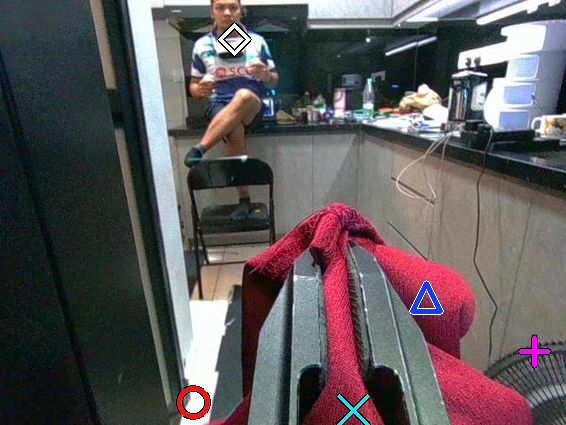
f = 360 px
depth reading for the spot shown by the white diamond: 175.2 cm
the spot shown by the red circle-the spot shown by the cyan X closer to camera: the spot shown by the cyan X
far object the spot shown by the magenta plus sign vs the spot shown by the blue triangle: the spot shown by the magenta plus sign
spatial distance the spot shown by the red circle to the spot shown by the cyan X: 126.2 cm
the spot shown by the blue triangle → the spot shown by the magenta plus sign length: 64.4 cm
